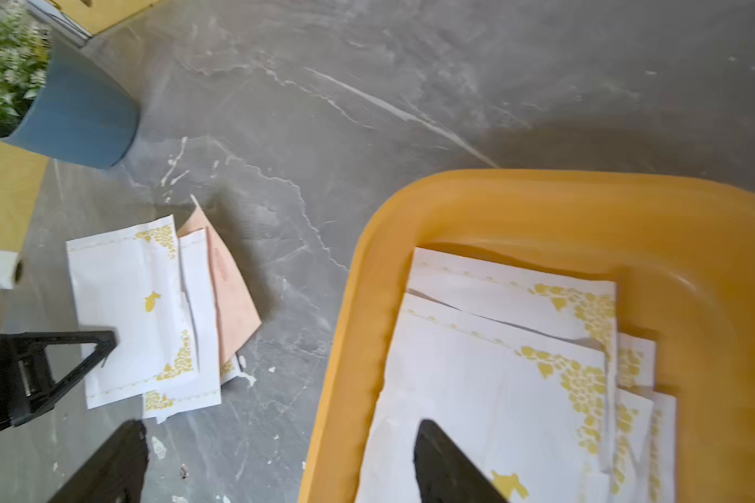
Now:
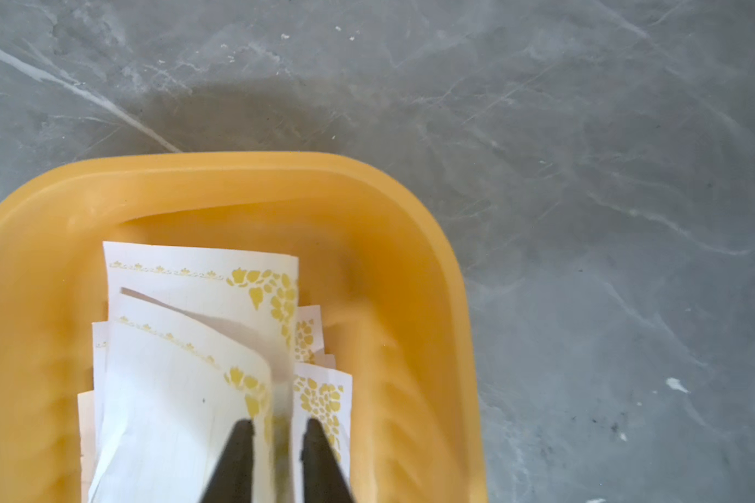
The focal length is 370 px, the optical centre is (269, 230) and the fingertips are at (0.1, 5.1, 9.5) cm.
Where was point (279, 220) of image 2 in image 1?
[596, 243]
